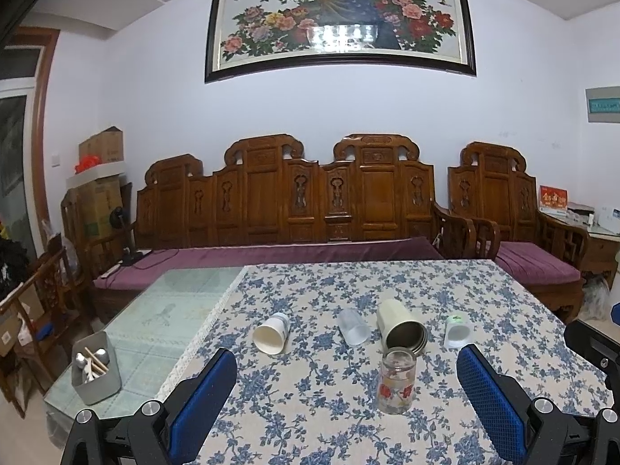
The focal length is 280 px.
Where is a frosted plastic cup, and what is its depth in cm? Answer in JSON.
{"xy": [353, 326], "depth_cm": 57.0}
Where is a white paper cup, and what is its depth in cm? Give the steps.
Pixel: (270, 333)
Edges: (256, 326), (287, 339)
Size in pixels = sqrt((287 - 256)^2 + (339 - 326)^2) = 34 px
True size ≈ 7.1 cm
Depth = focal length * true size / size in pixels = 280 * 7.1 / 34 = 58.5 cm
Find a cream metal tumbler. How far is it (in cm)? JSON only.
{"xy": [401, 326], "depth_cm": 54.6}
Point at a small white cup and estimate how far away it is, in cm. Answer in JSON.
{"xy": [458, 331], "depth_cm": 55.5}
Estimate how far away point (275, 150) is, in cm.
154.1
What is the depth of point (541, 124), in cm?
142.7
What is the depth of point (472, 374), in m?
0.099
